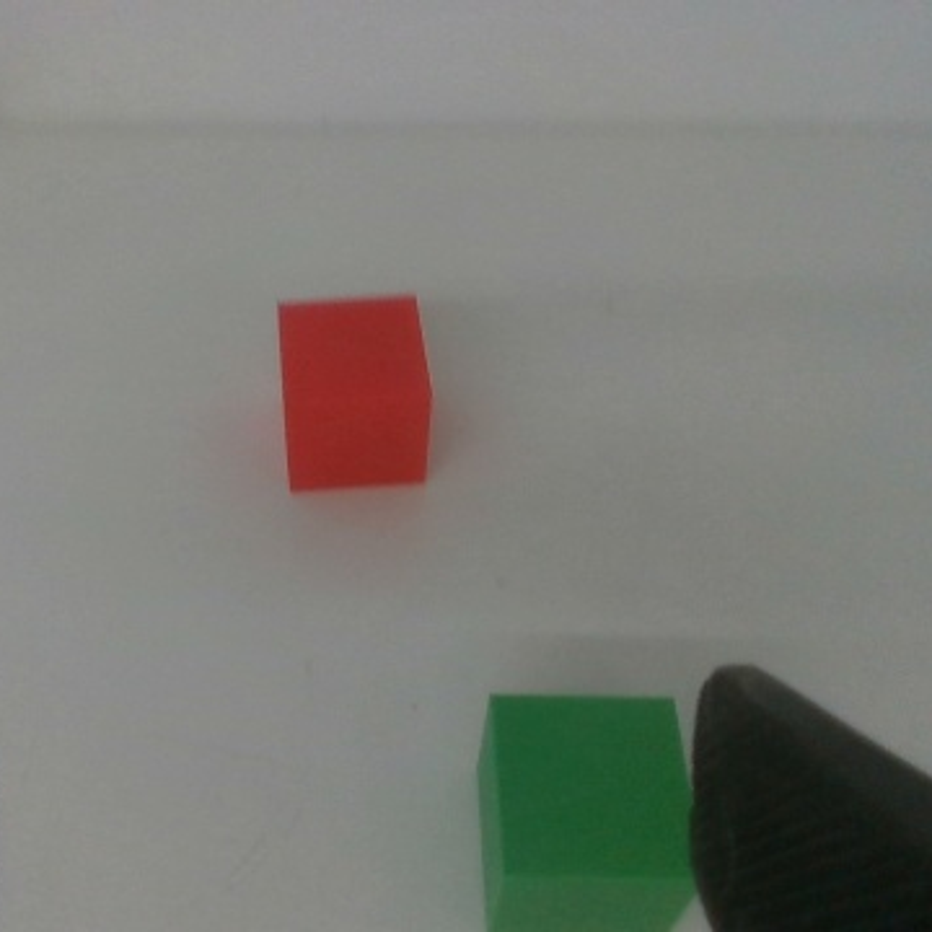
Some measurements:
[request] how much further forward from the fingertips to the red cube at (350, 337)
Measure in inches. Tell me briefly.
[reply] Looks like 12.0in.
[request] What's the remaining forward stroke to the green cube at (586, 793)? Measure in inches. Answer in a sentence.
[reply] That'd be 6.2in.
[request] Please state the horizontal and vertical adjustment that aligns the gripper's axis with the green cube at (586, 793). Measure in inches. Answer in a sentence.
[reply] Slide 2.7in right and 4.7in down.
